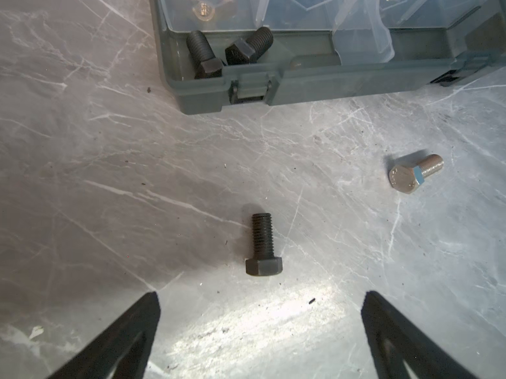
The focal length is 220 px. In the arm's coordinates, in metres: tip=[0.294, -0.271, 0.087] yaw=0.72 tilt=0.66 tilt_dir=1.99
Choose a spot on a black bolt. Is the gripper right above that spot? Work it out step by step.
Black bolt: pixel (264, 264)
Where the gripper would land: (238, 268)
Offset right in the image ≈ 0.014 m
Offset up in the image ≈ 0.006 m
Image right, in the arm's axes = (cos(yaw), sin(yaw)) = (cos(0.72), sin(0.72)) = (0.752, 0.659)
Image up, in the arm's axes = (-sin(yaw), cos(yaw)) = (-0.659, 0.752)
Move = offset right * image right + offset up * image up = 0.014 * (0.752, 0.659) + 0.006 * (-0.659, 0.752) = (0.007, 0.014) m
Goal = tip + move = (0.294, -0.271) + (0.007, 0.014) = (0.301, -0.257) m
Distance to move = sqrt(0.007^2 + 0.014^2) = 0.016 m
Lined up (within 0.02 m)? 0.016 < 0.02, so yes
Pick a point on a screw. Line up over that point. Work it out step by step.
Screw: pixel (407, 178)
Where the gripper would land: (238, 268)
Offset right in the image ≈ 0.141 m
Offset up in the image ≈ 0.065 m
Image right, in the arm's axes = (cos(yaw), sin(yaw)) = (cos(0.72), sin(0.72)) = (0.752, 0.659)
Image up, in the arm's axes = (-sin(yaw), cos(yaw)) = (-0.659, 0.752)
Move = offset right * image right + offset up * image up = 0.141 * (0.752, 0.659) + 0.065 * (-0.659, 0.752) = (0.063, 0.142) m
Goal = tip + move = (0.294, -0.271) + (0.063, 0.142) = (0.357, -0.129) m
Distance to move = sqrt(0.063^2 + 0.142^2) = 0.155 m
Lined up before the move (within 0.02 m)? 0.155 >= 0.02, so no
